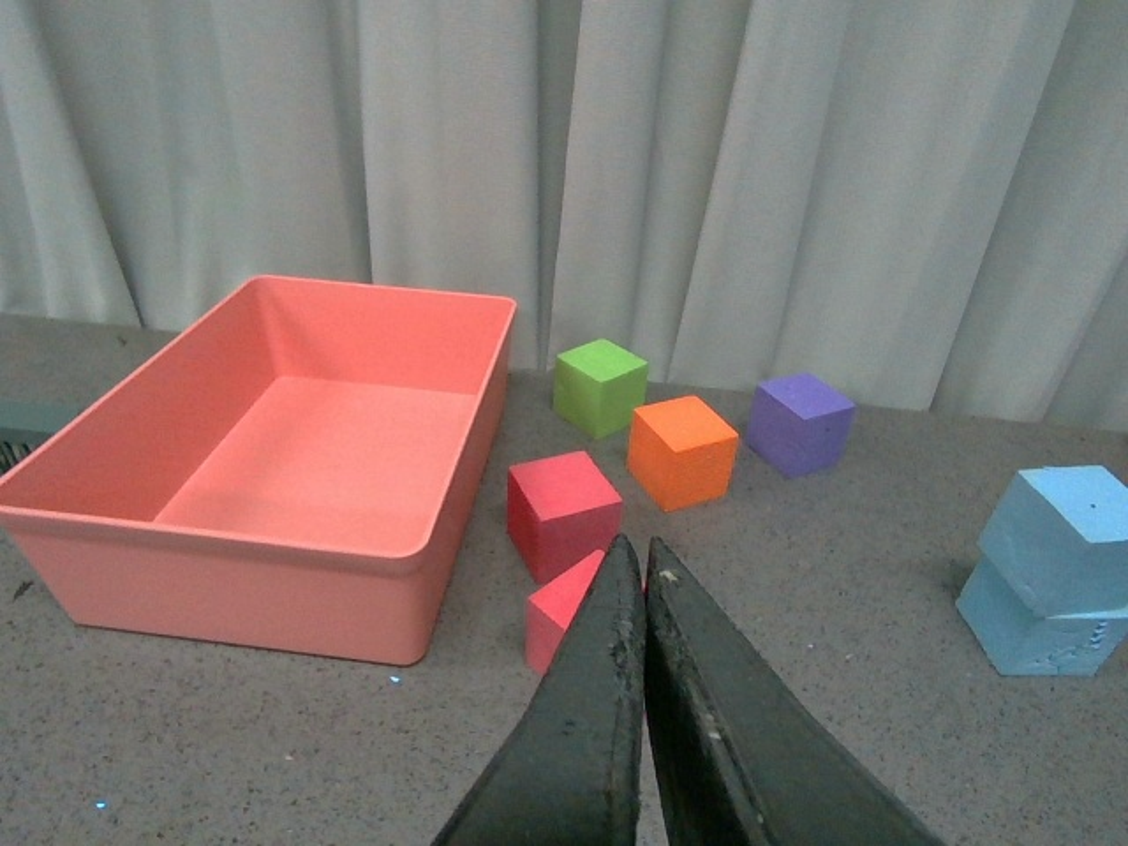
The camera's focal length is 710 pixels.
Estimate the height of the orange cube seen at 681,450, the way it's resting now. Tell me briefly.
Its top is 6.4 centimetres up.

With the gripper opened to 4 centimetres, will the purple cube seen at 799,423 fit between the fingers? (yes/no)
no

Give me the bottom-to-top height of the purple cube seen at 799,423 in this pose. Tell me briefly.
Its top is 6.2 centimetres up.

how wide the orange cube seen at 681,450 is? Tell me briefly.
8.6 centimetres or so.

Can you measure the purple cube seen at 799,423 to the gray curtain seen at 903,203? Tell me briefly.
Looks like 22.1 centimetres.

